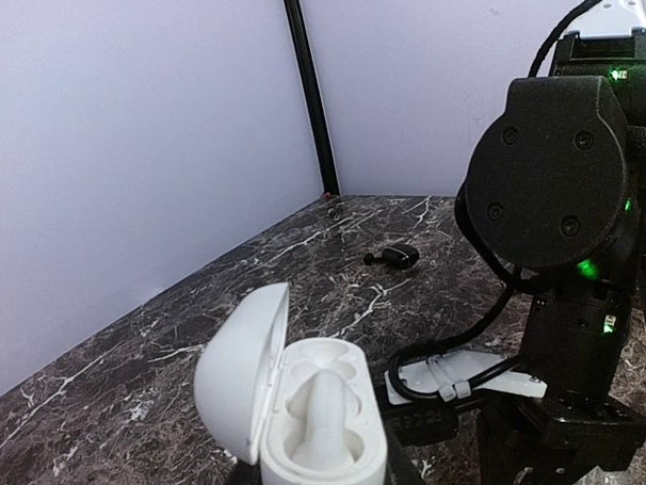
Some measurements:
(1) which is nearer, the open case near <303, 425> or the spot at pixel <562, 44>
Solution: open case near <303, 425>
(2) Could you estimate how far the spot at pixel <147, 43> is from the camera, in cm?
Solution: 56.4
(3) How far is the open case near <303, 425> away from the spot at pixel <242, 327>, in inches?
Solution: 1.0
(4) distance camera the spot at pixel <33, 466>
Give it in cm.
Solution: 25.2
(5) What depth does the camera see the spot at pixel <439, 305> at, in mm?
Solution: 417
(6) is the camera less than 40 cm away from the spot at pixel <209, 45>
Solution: No.
